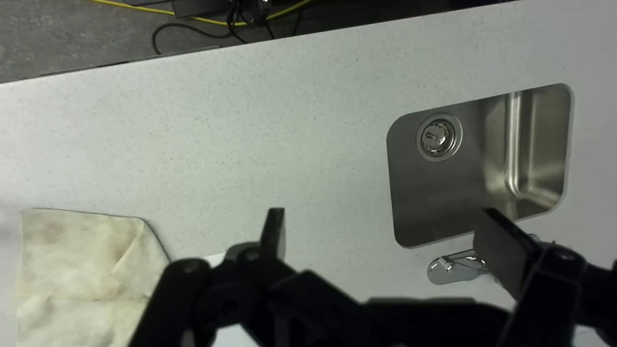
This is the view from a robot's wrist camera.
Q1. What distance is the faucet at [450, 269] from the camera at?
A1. Roughly 71.0 centimeters

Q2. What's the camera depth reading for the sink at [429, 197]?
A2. Roughly 82.3 centimeters

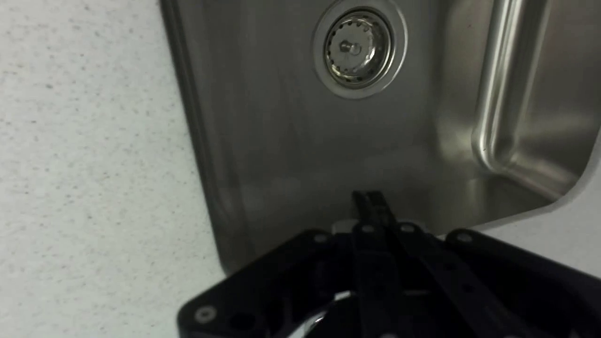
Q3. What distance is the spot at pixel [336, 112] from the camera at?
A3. Roughly 40.1 centimeters

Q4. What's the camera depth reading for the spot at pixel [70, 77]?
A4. Roughly 19.1 centimeters

